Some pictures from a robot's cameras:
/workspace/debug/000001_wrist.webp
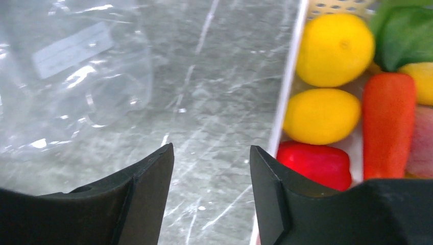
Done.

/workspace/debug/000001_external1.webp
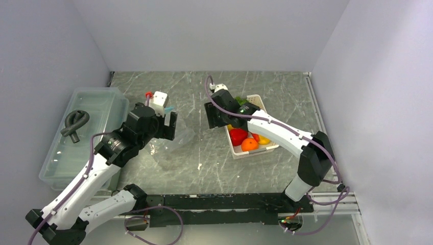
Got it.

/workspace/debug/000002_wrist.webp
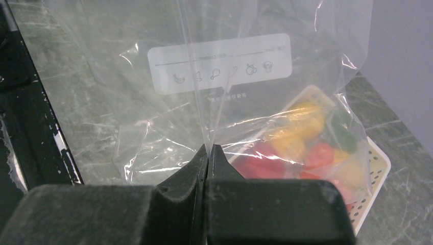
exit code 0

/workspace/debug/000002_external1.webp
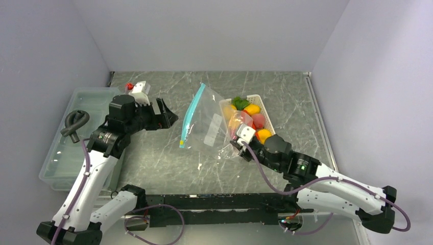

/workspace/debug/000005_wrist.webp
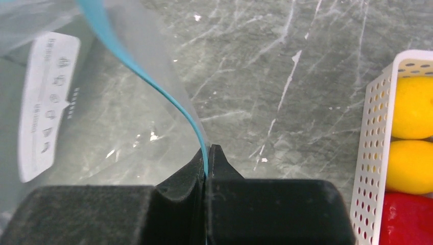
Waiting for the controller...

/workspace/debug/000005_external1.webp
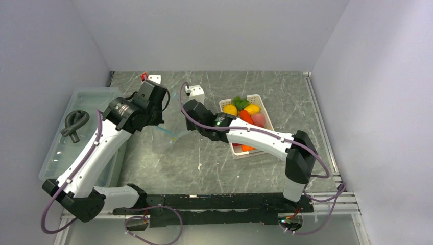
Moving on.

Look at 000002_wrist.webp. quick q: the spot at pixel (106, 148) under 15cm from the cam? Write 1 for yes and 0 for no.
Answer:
0
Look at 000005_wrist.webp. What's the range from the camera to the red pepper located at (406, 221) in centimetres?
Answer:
Close to 23.2cm.
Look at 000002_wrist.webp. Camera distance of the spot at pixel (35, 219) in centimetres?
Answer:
Depth: 3.0cm.
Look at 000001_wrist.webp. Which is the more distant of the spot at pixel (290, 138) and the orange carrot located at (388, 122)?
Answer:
Farther: the spot at pixel (290, 138)
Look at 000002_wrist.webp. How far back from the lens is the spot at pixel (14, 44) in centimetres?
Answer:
About 38.5cm from the camera.
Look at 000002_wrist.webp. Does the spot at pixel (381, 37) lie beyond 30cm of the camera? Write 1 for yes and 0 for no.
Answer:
1
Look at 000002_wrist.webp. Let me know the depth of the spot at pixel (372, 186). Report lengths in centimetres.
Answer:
38.0cm or so.
